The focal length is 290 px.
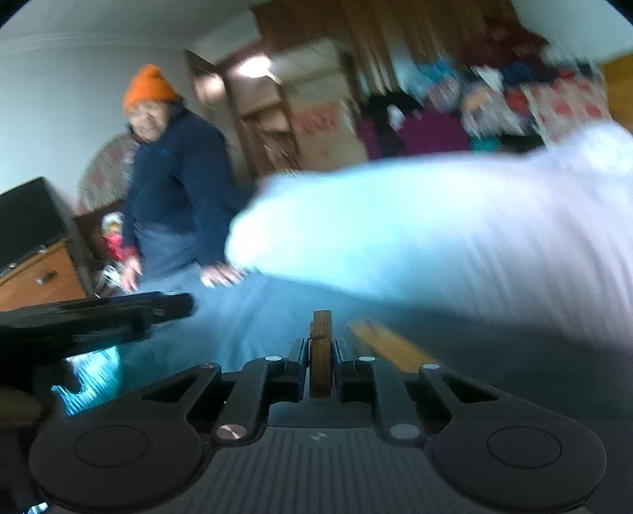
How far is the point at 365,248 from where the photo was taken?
18.07 inches

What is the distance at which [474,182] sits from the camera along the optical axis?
1.164ft

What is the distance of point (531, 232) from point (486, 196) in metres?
0.080

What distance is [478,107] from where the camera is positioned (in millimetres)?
1256

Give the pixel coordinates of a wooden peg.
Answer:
[320, 352]

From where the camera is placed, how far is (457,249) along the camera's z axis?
358 millimetres

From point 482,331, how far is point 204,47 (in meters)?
3.604

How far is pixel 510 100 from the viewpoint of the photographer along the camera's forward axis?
1080 mm

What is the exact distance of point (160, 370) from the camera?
41.7cm

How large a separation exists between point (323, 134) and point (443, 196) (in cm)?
159.5

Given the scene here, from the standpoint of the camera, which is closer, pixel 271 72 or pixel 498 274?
pixel 498 274

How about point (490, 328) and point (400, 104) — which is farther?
point (400, 104)

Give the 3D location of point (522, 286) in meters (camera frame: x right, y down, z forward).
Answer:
(0.258, 0.020, 0.305)

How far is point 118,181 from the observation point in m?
1.890

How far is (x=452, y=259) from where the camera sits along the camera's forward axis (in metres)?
0.367

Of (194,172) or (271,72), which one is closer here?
(194,172)

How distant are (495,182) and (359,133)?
1502 mm

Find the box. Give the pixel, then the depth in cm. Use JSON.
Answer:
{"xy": [387, 343], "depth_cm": 31.3}

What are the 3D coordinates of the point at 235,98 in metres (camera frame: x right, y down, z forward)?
(-0.928, -1.967, 2.850)
